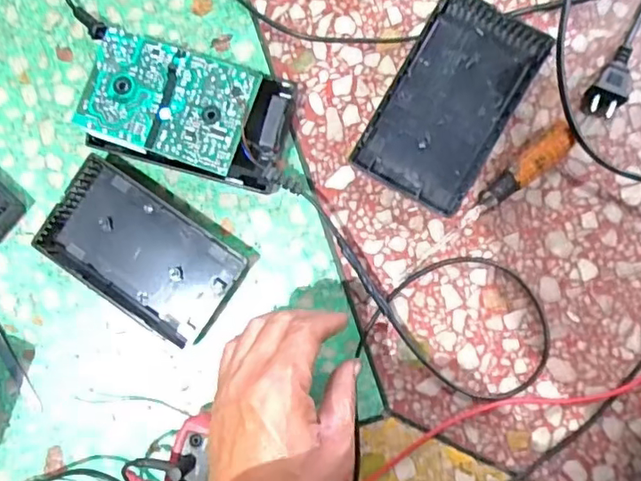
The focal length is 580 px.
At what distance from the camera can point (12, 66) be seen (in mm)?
470

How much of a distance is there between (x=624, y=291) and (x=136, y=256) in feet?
1.23

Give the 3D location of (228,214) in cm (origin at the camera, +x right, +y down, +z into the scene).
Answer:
(-7.4, -2.1, 45.7)

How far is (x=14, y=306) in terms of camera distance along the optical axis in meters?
0.46

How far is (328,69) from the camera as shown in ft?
1.50

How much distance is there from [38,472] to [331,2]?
446 mm

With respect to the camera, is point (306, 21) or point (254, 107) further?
point (306, 21)

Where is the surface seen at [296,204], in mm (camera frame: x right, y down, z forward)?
(-19, -29, 455)

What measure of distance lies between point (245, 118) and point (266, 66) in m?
0.07

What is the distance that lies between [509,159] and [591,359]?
0.529 ft

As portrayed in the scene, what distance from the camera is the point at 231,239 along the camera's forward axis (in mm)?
455

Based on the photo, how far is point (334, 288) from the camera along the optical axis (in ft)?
1.48

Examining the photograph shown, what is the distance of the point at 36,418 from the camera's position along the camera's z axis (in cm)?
45.7

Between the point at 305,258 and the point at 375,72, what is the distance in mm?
156

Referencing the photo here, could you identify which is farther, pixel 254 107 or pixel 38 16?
pixel 38 16

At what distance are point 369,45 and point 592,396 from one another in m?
0.32

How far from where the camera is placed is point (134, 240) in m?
0.46

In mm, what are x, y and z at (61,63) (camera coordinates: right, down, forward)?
(-216, -147, 470)

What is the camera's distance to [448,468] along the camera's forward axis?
442 millimetres

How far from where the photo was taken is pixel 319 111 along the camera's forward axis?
1.498ft
